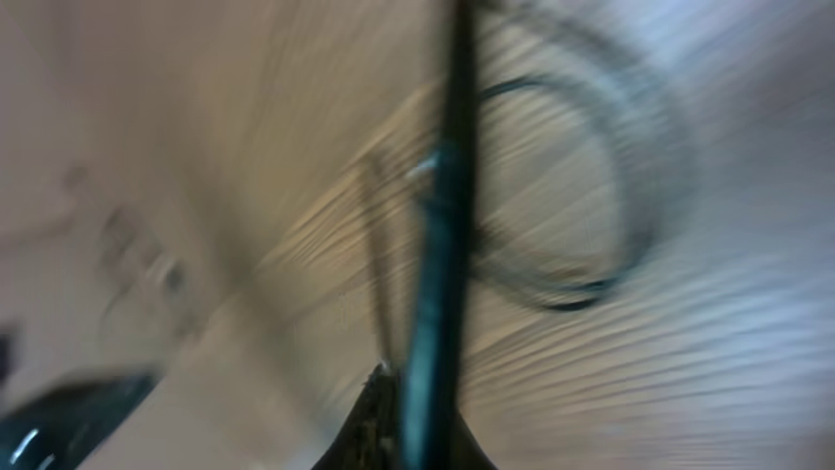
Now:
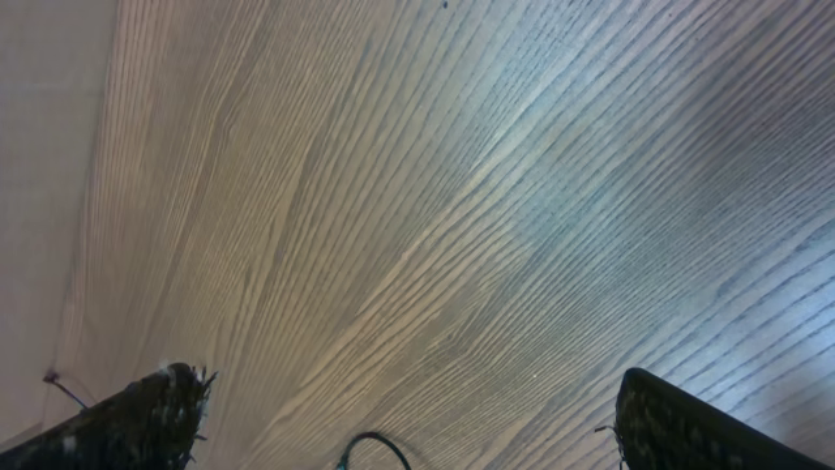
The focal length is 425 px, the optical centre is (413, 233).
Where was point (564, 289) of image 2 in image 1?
[597, 189]
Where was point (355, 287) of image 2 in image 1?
[338, 140]
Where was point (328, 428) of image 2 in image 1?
[303, 289]
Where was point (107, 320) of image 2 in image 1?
[99, 134]
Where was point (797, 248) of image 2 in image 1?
out of view
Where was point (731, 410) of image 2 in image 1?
[769, 385]
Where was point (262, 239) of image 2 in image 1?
[239, 60]
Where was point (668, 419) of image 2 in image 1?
on the gripper
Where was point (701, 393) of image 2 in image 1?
[737, 357]
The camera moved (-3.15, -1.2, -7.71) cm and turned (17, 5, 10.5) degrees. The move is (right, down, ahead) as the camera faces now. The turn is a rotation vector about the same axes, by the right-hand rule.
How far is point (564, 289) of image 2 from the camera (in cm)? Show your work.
Same point in image 1: (597, 189)
Lens distortion: small
Without the rotation = (597, 189) rotated by (-17, -5, -10.5) degrees = (556, 286)
Disparity in x = 556 - 564 = -8 px, too small to triangulate
Estimated depth ≈ 30.0 cm
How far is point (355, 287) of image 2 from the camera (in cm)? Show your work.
Same point in image 1: (338, 140)
Lens distortion: small
Without the rotation = (338, 140) rotated by (-17, -5, -10.5) degrees = (296, 285)
Disparity in x = 296 - 355 = -59 px
Pixels from centre = 296 - 413 = -117 px
Depth = (focal length × move right - pixels from centre × move ahead) / disparity = (425 × (-3.15) - (-117) × (-7.71)) / (-59) = (-1338.75 - 902.07) / (-59) = -2240.82 / (-59) = 38.0 cm
